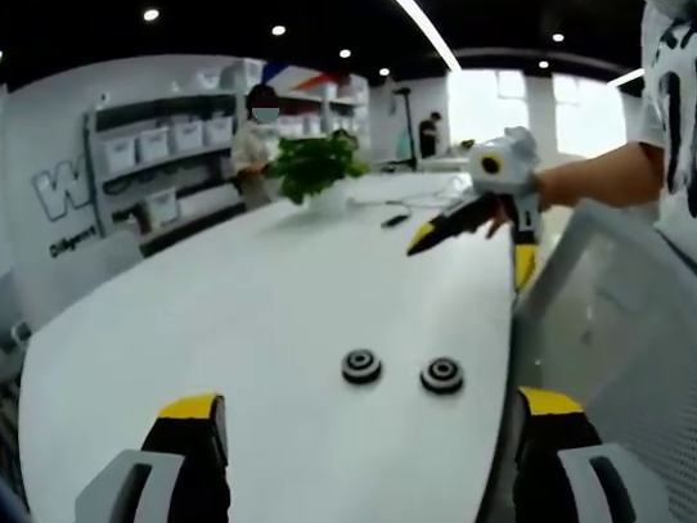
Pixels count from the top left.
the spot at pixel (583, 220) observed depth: 23 centimetres
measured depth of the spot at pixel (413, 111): 452 centimetres
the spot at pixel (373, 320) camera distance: 37 centimetres
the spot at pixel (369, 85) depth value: 445 centimetres
